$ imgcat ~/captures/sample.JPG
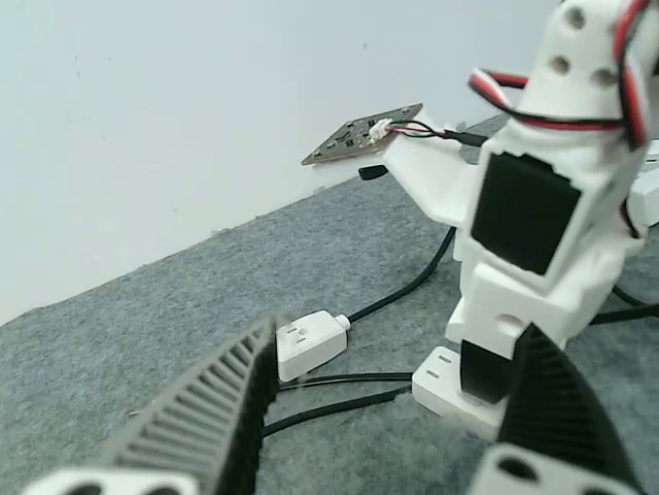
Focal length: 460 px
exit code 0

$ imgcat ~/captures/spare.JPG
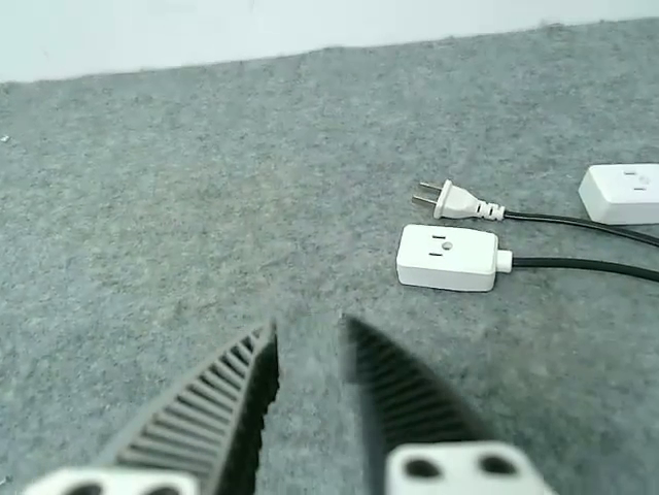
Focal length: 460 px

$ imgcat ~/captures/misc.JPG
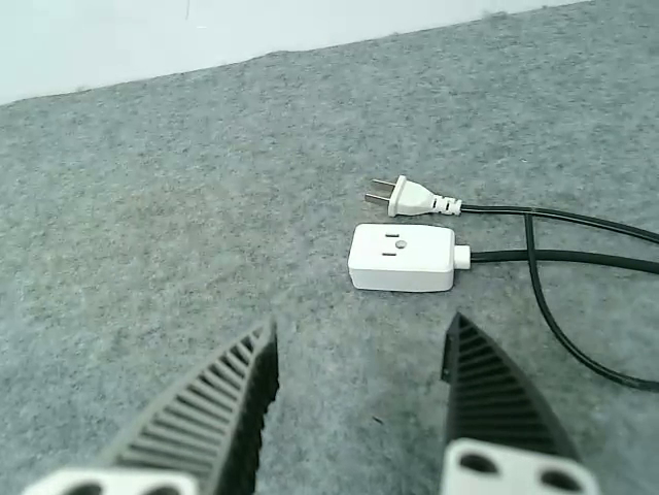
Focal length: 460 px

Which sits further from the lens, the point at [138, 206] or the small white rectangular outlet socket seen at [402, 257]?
The point at [138, 206] is farther.
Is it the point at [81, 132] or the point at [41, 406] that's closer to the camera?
That's the point at [41, 406].
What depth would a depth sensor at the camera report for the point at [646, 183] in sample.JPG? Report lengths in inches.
12.8 in, roughly.
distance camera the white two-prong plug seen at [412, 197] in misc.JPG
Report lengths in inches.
Approximately 10.4 in.
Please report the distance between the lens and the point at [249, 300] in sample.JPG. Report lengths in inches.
The point at [249, 300] in sample.JPG sits about 15.0 in away.
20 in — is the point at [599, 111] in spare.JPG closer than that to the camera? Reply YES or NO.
YES
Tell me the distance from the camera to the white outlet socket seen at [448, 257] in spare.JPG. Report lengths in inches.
The depth is 9.6 in.
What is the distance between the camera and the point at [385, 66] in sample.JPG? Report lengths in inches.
Its depth is about 19.3 in.
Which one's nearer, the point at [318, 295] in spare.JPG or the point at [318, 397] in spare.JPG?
The closer one is the point at [318, 397] in spare.JPG.
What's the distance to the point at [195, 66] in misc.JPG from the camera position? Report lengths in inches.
17.2 in.
